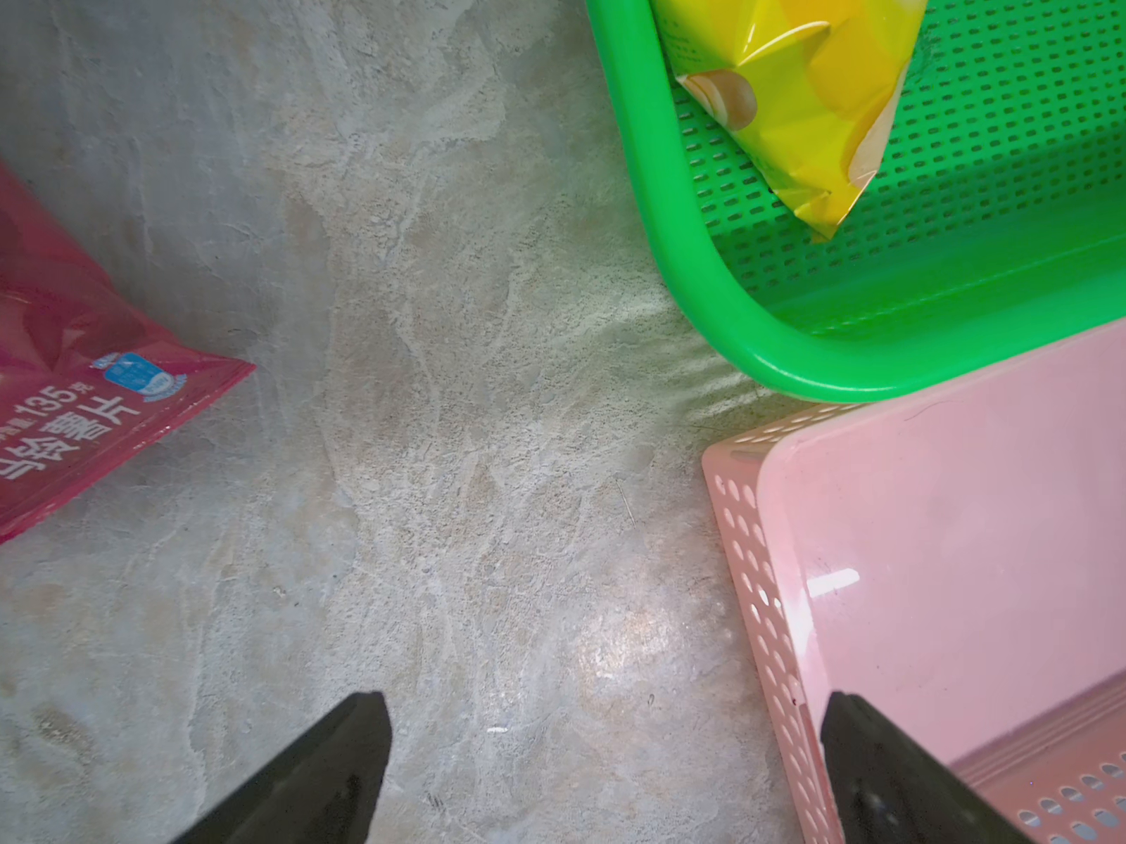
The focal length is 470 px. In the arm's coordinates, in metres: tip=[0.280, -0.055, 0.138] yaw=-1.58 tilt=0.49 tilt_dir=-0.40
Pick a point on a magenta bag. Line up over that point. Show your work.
Magenta bag: at (74, 382)
Spot straight below the gripper: (556, 550)
Error right in the image ≈ -0.141 m
Error up in the image ≈ 0.066 m
Image right, in the arm's axes = (cos(yaw), sin(yaw)) = (cos(-1.58), sin(-1.58)) = (-0.009, -1.000)
Image up, in the arm's axes = (-sin(yaw), cos(yaw)) = (1.000, -0.009)
Move = error right × image right + error up × image up = -0.141 × (-0.009, -1.000) + 0.066 × (1.000, -0.009) = (0.067, 0.140) m
Target = tip + move = (0.280, -0.055) + (0.067, 0.140) = (0.347, 0.085) m
Distance to move = √(0.067² + 0.140²) = 0.155 m
Lined up before moving (within 0.02 m)? 0.155 ≥ 0.02, so no
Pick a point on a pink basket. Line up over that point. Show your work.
Pink basket: at (1013, 549)
Spot straight below the gripper: (556, 550)
Error right in the image ≈ 0.256 m
Error up in the image ≈ -0.012 m
Image right, in the arm's axes = (cos(yaw), sin(yaw)) = (cos(-1.58), sin(-1.58)) = (-0.009, -1.000)
Image up, in the arm's axes = (-sin(yaw), cos(yaw)) = (1.000, -0.009)
Move = error right × image right + error up × image up = 0.256 × (-0.009, -1.000) + (-0.012) × (1.000, -0.009) = (-0.014, -0.256) m
Target = tip + move = (0.280, -0.055) + (-0.014, -0.256) = (0.266, -0.311) m
Distance to move = √((-0.014)² + (-0.256)²) = 0.256 m
Lined up before moving (within 0.02 m)? 0.256 ≥ 0.02, so no
